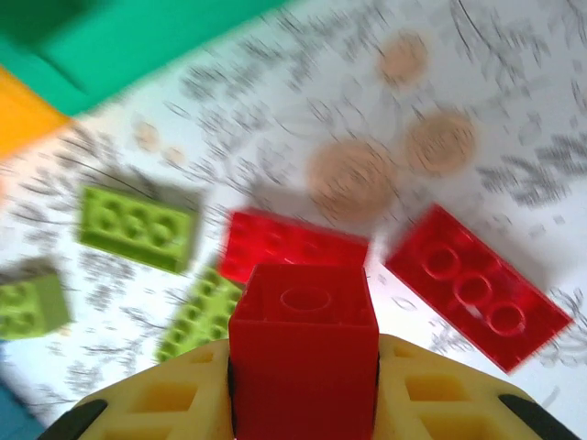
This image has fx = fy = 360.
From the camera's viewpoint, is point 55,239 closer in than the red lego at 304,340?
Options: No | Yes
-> No
